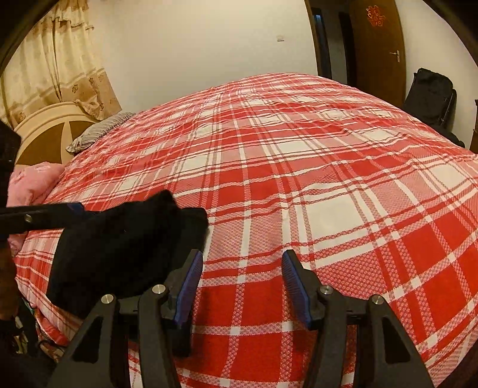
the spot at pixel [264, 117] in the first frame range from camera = 40.5 cm
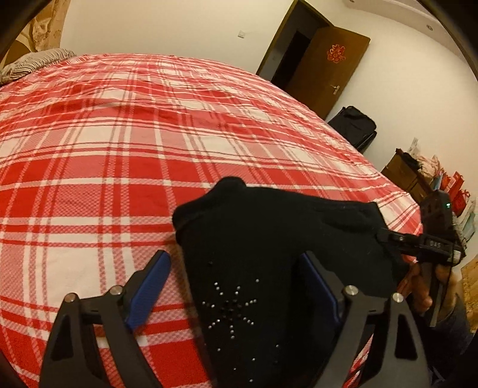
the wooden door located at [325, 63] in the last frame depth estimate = 181.8 cm
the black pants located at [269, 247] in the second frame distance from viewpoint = 10.7 cm
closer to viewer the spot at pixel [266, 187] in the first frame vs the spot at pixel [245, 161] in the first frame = The spot at pixel [266, 187] in the first frame
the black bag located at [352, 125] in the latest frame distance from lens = 177.7 cm
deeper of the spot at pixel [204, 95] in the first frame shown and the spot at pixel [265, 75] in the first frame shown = The spot at pixel [265, 75] in the first frame shown
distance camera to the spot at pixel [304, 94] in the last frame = 231.4 cm
